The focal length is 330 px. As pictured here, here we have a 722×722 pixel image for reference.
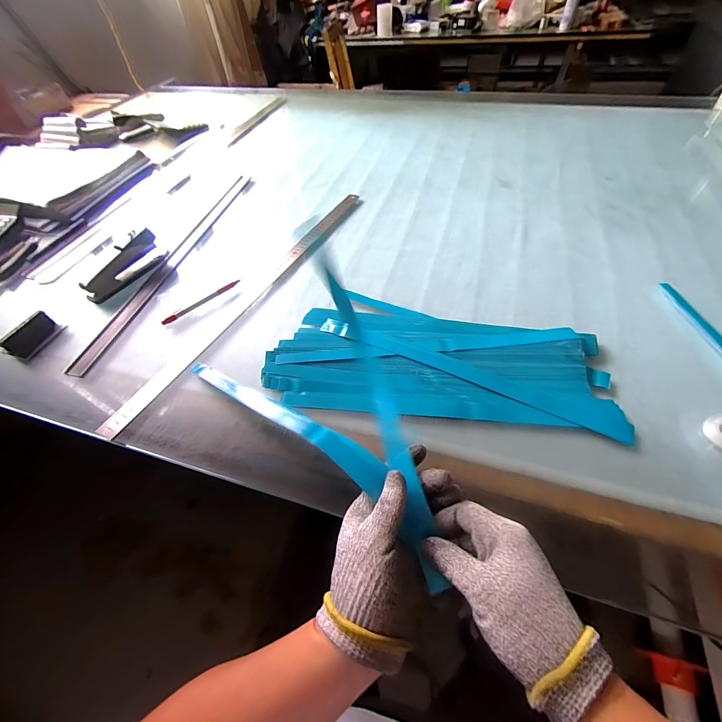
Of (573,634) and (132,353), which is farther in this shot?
(132,353)

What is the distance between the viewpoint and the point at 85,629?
1128mm

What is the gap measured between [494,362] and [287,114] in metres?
1.091

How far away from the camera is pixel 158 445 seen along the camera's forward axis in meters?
0.376

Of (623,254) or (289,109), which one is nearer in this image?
(623,254)

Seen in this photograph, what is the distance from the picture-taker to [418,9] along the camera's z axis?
1.878 m

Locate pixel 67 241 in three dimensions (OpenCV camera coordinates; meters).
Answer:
(-0.600, -0.245, 0.665)

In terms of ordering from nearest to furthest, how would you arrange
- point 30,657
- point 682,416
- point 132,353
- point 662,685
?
point 682,416 < point 132,353 < point 662,685 < point 30,657

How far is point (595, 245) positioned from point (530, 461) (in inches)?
17.29

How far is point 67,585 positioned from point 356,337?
142.8 cm

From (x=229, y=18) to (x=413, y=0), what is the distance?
105.5cm

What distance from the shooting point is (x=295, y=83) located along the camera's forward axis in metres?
2.058

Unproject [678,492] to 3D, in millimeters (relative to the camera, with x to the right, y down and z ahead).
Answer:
(319, 132, 327)

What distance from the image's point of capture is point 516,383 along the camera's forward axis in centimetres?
39.5

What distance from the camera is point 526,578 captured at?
21.4 centimetres

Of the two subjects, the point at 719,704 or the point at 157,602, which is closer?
the point at 719,704

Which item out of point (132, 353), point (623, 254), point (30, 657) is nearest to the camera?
point (132, 353)

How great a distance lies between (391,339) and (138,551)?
128.6 cm

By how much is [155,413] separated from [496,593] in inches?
15.93

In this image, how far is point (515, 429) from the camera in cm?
37.2

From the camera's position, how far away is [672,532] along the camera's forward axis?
306 millimetres

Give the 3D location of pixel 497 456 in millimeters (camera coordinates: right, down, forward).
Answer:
(149, 104, 356)

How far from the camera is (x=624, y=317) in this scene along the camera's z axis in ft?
1.526
